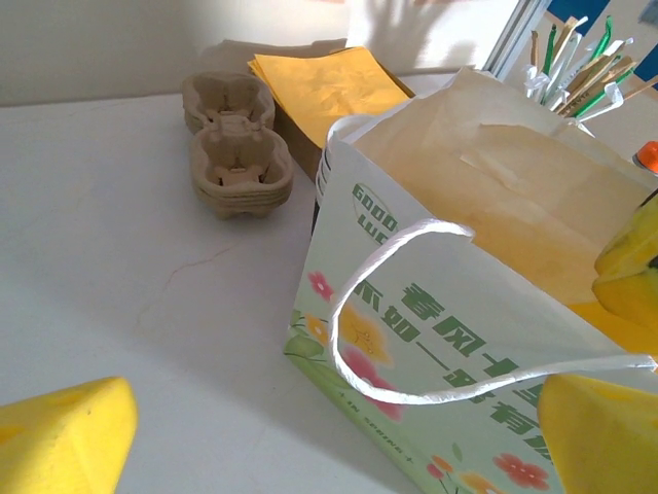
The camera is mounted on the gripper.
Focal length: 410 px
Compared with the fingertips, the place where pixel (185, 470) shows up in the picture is lower.
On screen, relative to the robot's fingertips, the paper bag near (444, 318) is higher.
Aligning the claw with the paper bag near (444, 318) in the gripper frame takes 5 cm to the right and 4 cm down.
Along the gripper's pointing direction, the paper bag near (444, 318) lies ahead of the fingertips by 9 cm.
